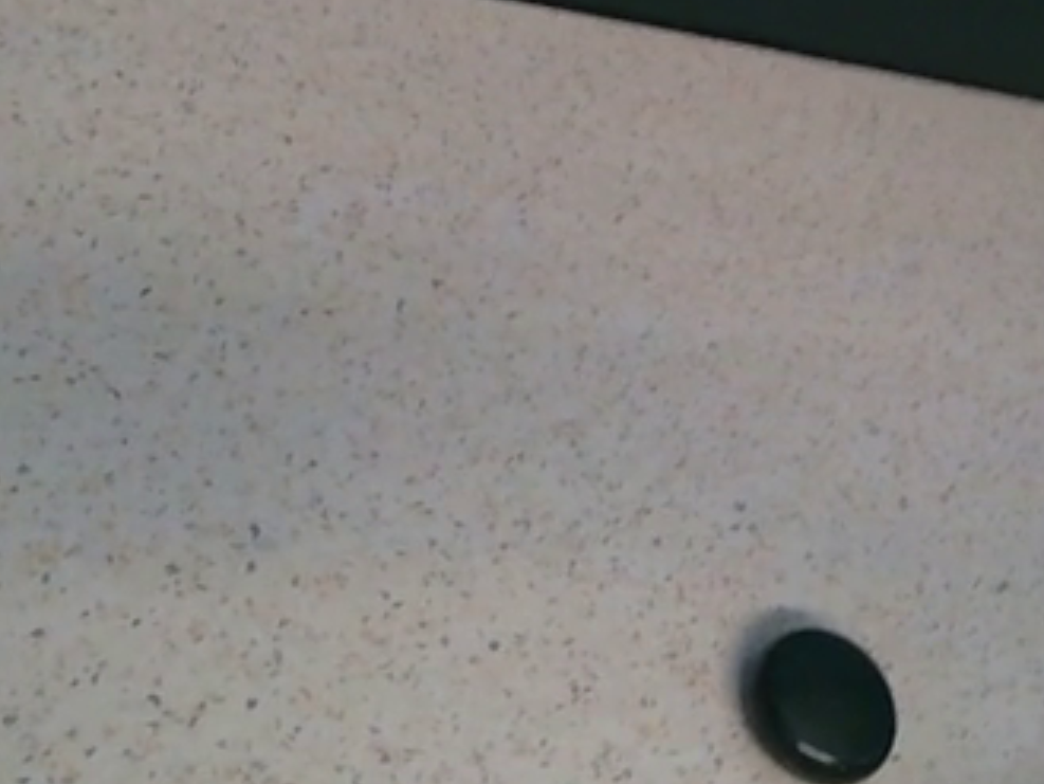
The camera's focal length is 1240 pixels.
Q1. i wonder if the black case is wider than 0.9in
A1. yes

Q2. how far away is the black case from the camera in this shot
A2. about 15.0in

